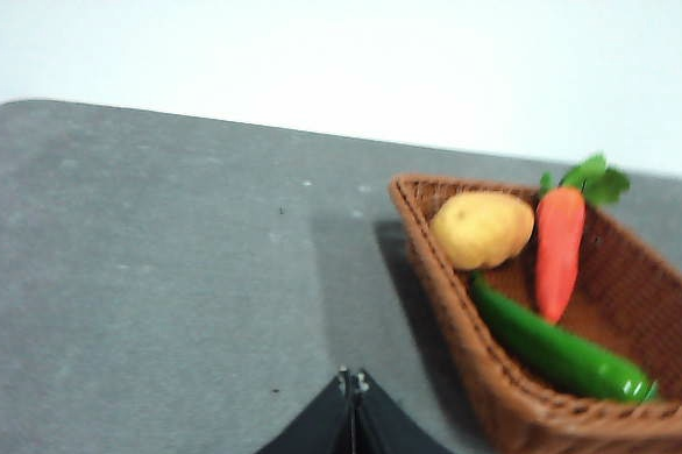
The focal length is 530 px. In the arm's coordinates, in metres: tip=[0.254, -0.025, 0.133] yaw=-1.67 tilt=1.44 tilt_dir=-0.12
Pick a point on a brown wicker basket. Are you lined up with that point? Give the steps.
Brown wicker basket: at (499, 383)
Going straight down, the gripper lands: below the image
Gap right in the image ≈ 0.080 m
Gap up in the image ≈ 0.091 m
Image right, in the arm's axes = (cos(yaw), sin(yaw)) = (cos(-1.67), sin(-1.67)) = (-0.099, -0.995)
Image up, in the arm's axes = (-sin(yaw), cos(yaw)) = (0.995, -0.099)
Move = gap right * image right + gap up * image up = 0.080 * (-0.099, -0.995) + 0.091 * (0.995, -0.099) = (0.083, -0.089) m
Goal = tip + move = (0.254, -0.025) + (0.083, -0.089) = (0.337, -0.114) m
Distance to move = sqrt(0.083^2 + (-0.089)^2) = 0.122 m
Lined up (within 0.02 m)? 0.122 >= 0.02, so no
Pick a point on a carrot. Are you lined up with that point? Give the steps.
Carrot: at (558, 249)
Going straight down, the gripper lands: below the image
Gap right in the image ≈ 0.170 m
Gap up in the image ≈ 0.268 m
Image right, in the arm's axes = (cos(yaw), sin(yaw)) = (cos(-1.67), sin(-1.67)) = (-0.099, -0.995)
Image up, in the arm's axes = (-sin(yaw), cos(yaw)) = (0.995, -0.099)
Move = gap right * image right + gap up * image up = 0.170 * (-0.099, -0.995) + 0.268 * (0.995, -0.099) = (0.250, -0.196) m
Goal = tip + move = (0.254, -0.025) + (0.250, -0.196) = (0.504, -0.221) m
Distance to move = sqrt(0.250^2 + (-0.196)^2) = 0.318 m
Lined up (within 0.02 m)? 0.318 >= 0.02, so no
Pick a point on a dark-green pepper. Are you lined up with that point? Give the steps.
Dark-green pepper: at (560, 348)
Going straight down, the gripper lands: below the image
Gap right in the image ≈ 0.140 m
Gap up in the image ≈ 0.159 m
Image right, in the arm's axes = (cos(yaw), sin(yaw)) = (cos(-1.67), sin(-1.67)) = (-0.099, -0.995)
Image up, in the arm's axes = (-sin(yaw), cos(yaw)) = (0.995, -0.099)
Move = gap right * image right + gap up * image up = 0.140 * (-0.099, -0.995) + 0.159 * (0.995, -0.099) = (0.144, -0.155) m
Goal = tip + move = (0.254, -0.025) + (0.144, -0.155) = (0.398, -0.180) m
Distance to move = sqrt(0.144^2 + (-0.155)^2) = 0.212 m
Lined up (within 0.02 m)? 0.212 >= 0.02, so no
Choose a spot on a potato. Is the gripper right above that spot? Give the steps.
Potato: at (481, 228)
Going straight down, the gripper lands: below the image
Gap right in the image ≈ 0.109 m
Gap up in the image ≈ 0.275 m
Image right, in the arm's axes = (cos(yaw), sin(yaw)) = (cos(-1.67), sin(-1.67)) = (-0.099, -0.995)
Image up, in the arm's axes = (-sin(yaw), cos(yaw)) = (0.995, -0.099)
Move = gap right * image right + gap up * image up = 0.109 * (-0.099, -0.995) + 0.275 * (0.995, -0.099) = (0.263, -0.136) m
Goal = tip + move = (0.254, -0.025) + (0.263, -0.136) = (0.517, -0.161) m
Distance to move = sqrt(0.263^2 + (-0.136)^2) = 0.296 m
Lined up (within 0.02 m)? 0.296 >= 0.02, so no
